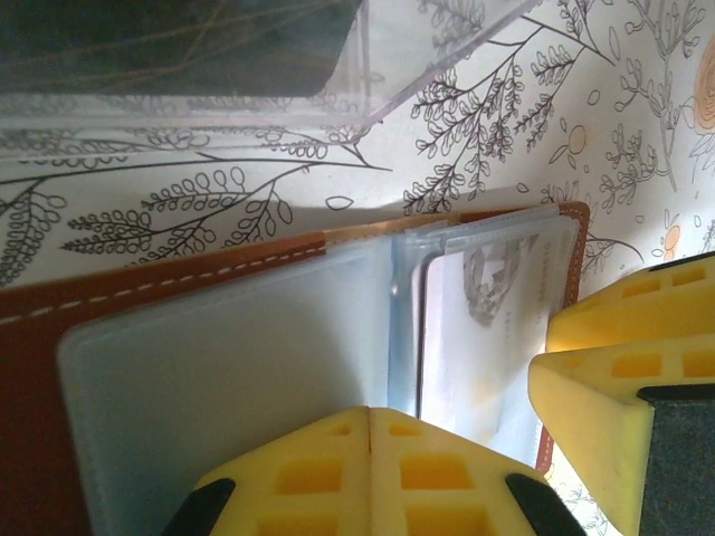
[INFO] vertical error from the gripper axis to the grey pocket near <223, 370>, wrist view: 2 centimeters up.
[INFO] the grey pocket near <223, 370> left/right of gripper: Left.
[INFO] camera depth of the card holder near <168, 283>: 7 centimeters.
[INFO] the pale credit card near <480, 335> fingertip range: 4 centimeters.
